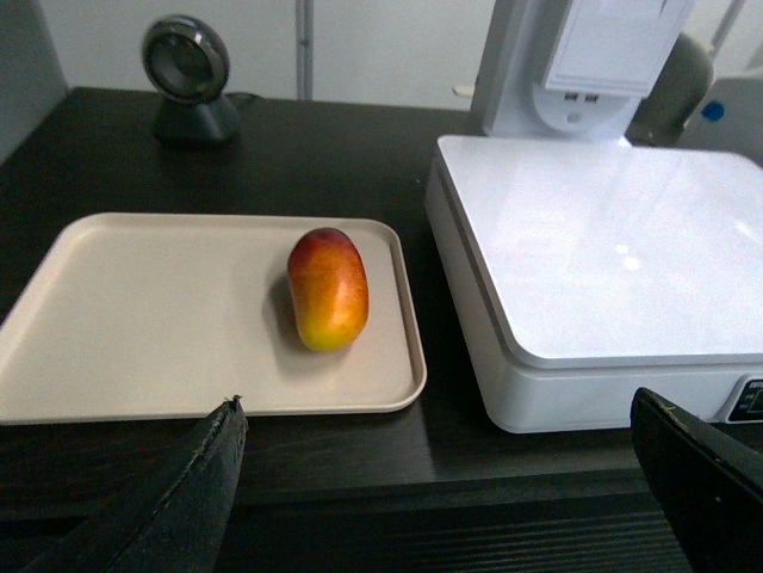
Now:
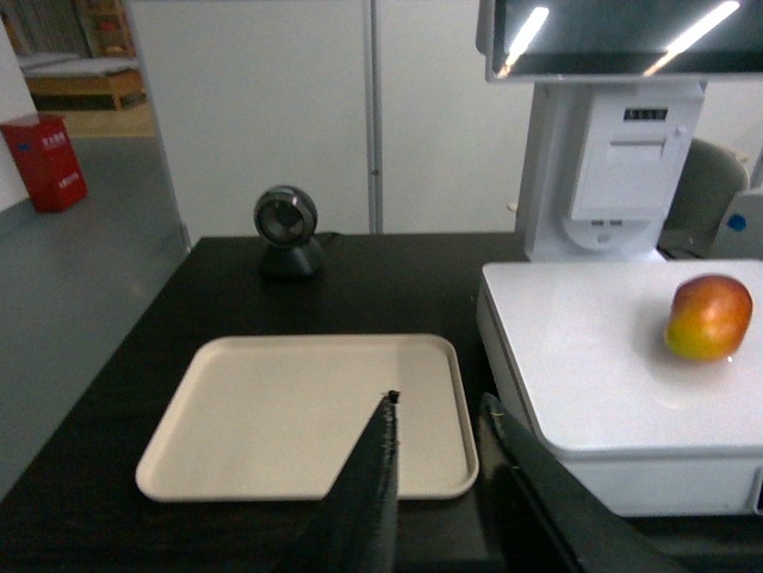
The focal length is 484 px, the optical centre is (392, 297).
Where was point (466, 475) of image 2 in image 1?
[411, 386]
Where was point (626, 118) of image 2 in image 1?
out of view
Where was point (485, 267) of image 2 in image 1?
[441, 139]
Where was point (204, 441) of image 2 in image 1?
[72, 343]
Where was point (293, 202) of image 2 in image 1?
[196, 39]
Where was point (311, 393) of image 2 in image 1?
[219, 285]
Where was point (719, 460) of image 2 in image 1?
[704, 371]
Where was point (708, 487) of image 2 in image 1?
[685, 400]
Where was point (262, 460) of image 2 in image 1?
[153, 368]
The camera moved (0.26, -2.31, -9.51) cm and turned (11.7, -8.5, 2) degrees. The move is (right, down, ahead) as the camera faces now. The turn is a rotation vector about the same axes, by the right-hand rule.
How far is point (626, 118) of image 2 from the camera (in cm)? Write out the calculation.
Match in image 1: out of view, so can't triangulate
Depth ≈ 52.8 cm
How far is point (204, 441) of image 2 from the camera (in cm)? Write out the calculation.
Match in image 1: (72, 343)
Lens distortion: small
With the camera's turn undone = (72, 343) rotated by (-11.7, 8.5, -2) degrees = (159, 448)
Disparity in x = 159 - 204 = -45 px
Pixels from centre = 159 - 392 = -233 px
Depth = (focal length * move right - pixels from centre * move ahead) / disparity = (484 * 0.26 - (-233) * (-9.51)) / (-45) = (125.84 - 2215.83) / (-45) = -2089.99 / (-45) = 46.4 cm
